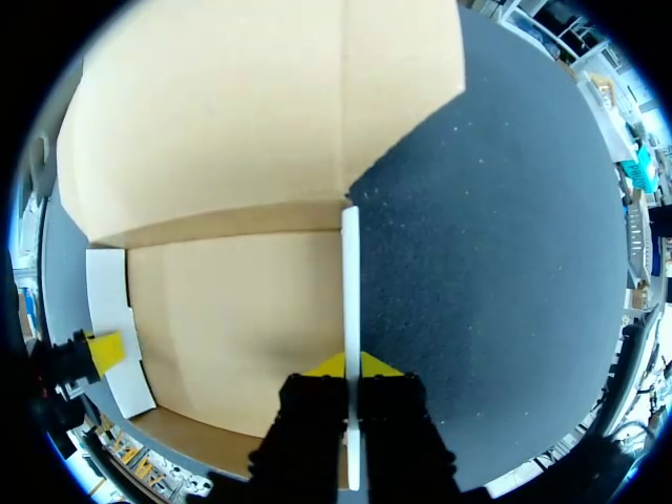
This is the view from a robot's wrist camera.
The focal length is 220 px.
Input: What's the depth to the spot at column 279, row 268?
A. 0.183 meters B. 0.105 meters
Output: B. 0.105 meters
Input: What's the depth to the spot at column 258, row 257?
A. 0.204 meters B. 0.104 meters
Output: B. 0.104 meters
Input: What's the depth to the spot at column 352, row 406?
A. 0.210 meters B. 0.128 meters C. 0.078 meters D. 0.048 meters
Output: C. 0.078 meters
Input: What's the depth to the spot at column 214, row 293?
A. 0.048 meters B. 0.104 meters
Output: B. 0.104 meters
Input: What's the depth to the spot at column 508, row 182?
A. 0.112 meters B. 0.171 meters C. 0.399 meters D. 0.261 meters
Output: A. 0.112 meters
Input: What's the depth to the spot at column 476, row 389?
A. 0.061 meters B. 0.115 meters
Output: B. 0.115 meters
